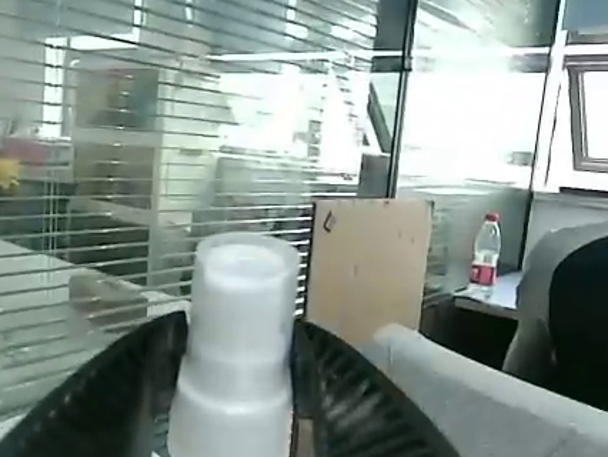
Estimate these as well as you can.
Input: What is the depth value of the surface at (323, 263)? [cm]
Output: approximately 102.2 cm
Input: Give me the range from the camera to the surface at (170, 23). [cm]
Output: approximately 81.1 cm
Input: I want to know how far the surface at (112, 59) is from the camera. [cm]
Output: approximately 75.5 cm
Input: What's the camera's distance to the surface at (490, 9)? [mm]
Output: approximately 1531 mm
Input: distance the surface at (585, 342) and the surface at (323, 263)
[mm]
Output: approximately 382 mm
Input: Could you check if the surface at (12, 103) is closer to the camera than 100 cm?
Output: yes
